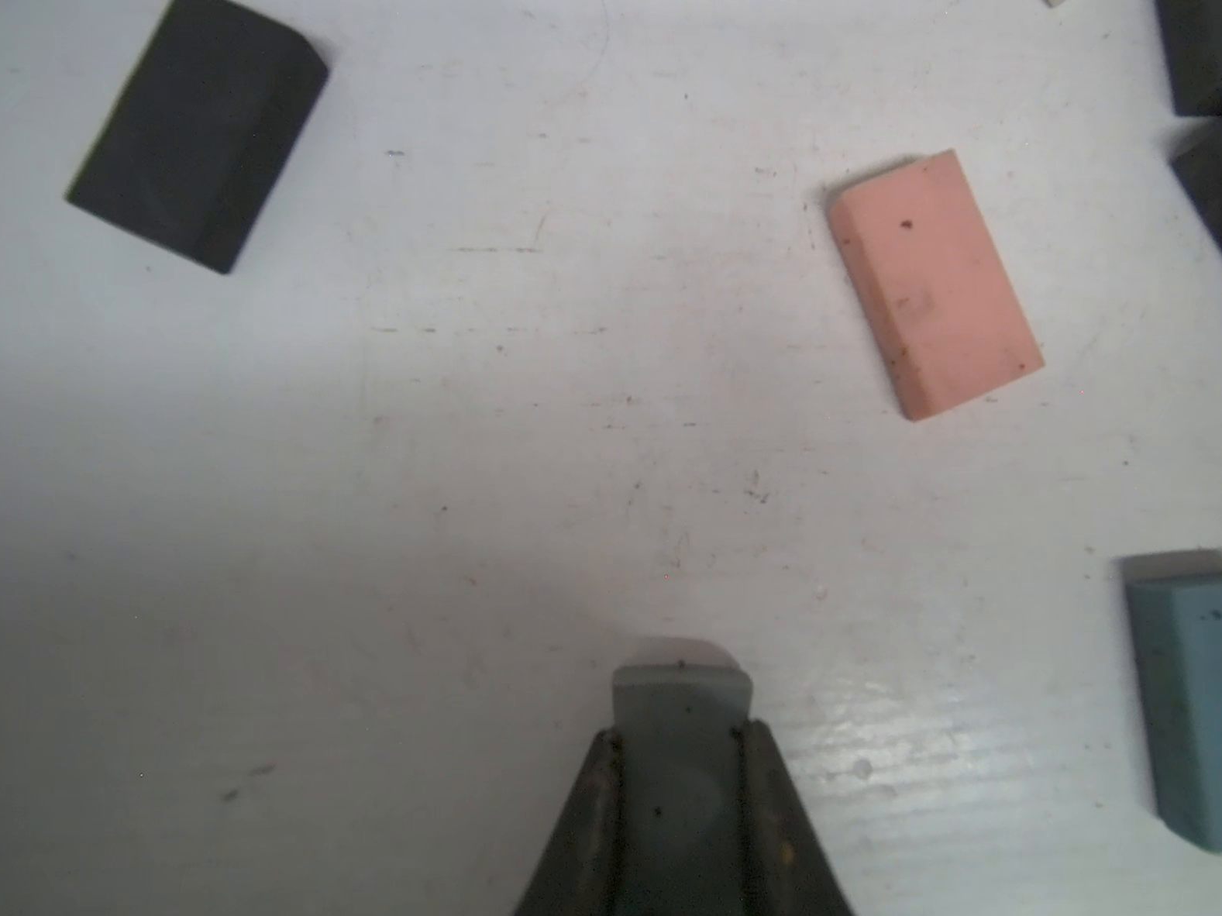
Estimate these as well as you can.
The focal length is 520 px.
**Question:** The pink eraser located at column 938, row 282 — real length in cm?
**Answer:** 4.3 cm

